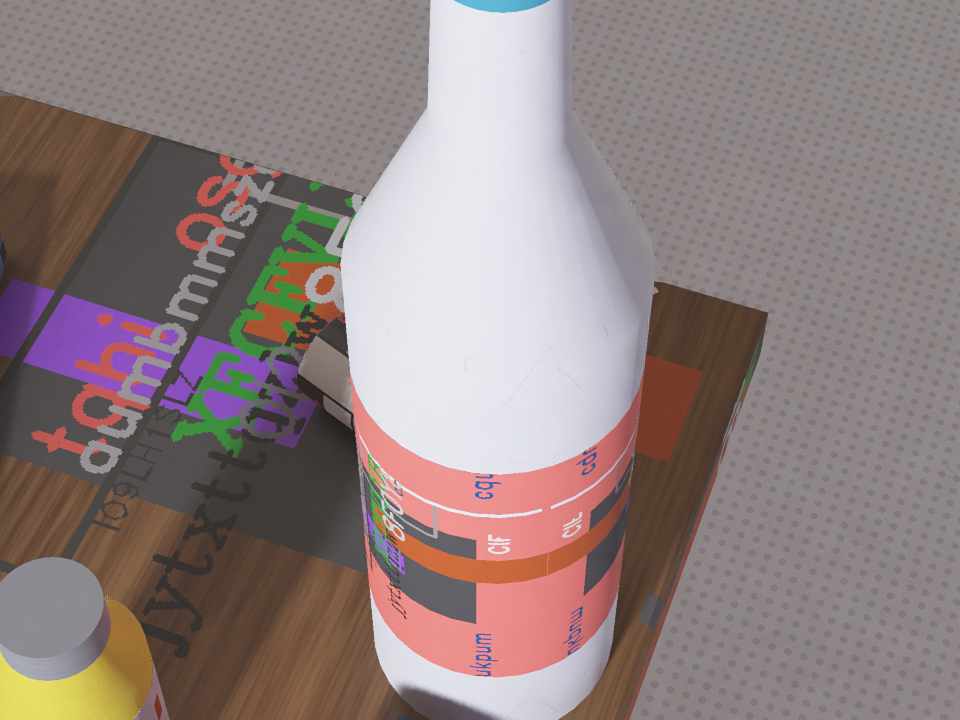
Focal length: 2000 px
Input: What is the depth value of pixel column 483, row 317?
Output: approx. 45.1 centimetres
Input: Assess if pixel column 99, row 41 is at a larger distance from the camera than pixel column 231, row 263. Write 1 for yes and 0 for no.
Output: 1
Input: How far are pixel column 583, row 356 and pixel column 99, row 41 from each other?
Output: approx. 123.5 centimetres
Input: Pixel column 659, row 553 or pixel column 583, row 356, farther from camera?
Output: pixel column 659, row 553
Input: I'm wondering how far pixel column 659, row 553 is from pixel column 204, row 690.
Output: approx. 15.2 centimetres
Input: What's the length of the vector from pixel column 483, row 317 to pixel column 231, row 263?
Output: approx. 28.4 centimetres
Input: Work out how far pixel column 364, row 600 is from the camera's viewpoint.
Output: approx. 64.0 centimetres
